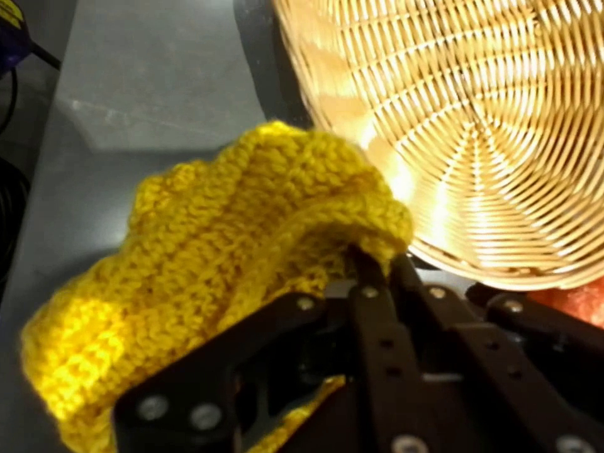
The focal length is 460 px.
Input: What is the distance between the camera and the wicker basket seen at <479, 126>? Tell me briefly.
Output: About 22.7 cm from the camera.
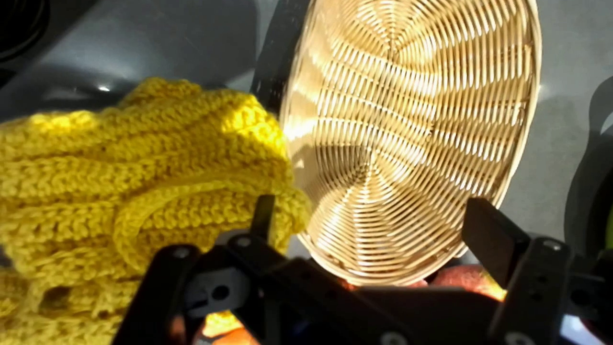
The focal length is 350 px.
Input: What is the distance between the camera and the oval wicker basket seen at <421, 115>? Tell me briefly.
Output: About 27.1 cm from the camera.
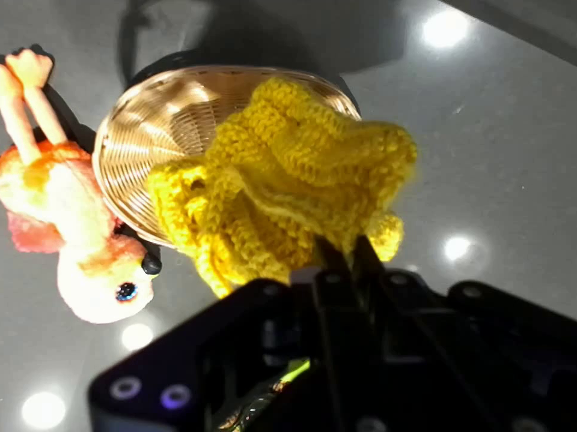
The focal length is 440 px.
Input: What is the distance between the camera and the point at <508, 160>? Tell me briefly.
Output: About 46.7 cm from the camera.
